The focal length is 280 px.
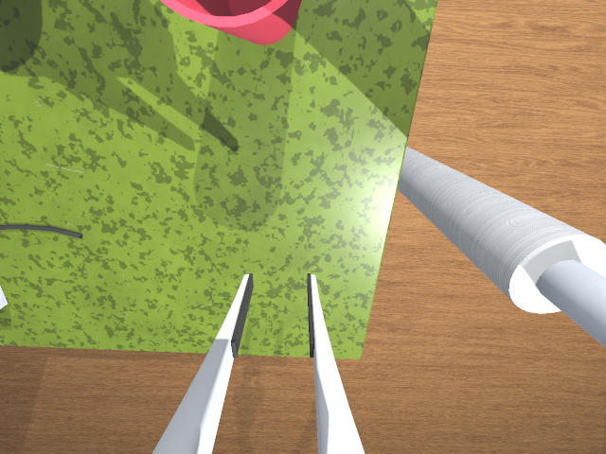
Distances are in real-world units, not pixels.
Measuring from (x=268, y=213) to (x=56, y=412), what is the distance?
2.597 metres

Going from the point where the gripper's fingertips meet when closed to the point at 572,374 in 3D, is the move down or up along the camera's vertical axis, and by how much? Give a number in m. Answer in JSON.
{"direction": "down", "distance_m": 0.879}

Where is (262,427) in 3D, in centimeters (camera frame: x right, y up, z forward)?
(-28.0, -139.3, 193.2)

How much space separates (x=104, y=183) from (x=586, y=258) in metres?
0.433

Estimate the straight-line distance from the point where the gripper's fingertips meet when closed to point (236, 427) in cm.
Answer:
230.0

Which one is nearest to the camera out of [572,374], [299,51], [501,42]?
[299,51]

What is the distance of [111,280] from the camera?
0.930 feet

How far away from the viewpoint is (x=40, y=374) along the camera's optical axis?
5.541 feet

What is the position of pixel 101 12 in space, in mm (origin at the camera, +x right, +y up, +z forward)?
(-137, 146, 189)

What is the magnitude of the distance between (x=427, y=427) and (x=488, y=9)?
2.379 m

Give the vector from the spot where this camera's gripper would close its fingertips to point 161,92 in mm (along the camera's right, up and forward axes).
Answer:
(-95, 130, 63)

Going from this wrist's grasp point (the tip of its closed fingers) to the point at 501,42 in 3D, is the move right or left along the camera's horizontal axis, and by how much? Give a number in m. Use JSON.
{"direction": "right", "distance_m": 0.703}

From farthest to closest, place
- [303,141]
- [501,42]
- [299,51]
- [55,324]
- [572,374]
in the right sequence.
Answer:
[572,374], [501,42], [55,324], [303,141], [299,51]

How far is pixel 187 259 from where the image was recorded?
27.3cm

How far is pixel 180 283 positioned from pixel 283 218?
130 millimetres

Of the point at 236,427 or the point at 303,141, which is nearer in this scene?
the point at 303,141

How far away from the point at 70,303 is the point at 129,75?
24.5 centimetres

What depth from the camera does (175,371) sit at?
1.683 m

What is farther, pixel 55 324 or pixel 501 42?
pixel 501 42

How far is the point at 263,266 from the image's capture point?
27.7 cm

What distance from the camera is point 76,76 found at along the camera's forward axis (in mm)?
205

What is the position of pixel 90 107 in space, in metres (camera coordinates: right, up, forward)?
(-0.164, 0.092, 0.214)

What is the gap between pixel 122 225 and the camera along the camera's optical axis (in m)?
0.257

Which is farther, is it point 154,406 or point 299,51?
point 154,406

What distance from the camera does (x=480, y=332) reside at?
1.557 metres

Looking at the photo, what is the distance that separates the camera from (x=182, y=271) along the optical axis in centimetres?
27.9

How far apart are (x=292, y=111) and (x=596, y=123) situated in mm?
1477
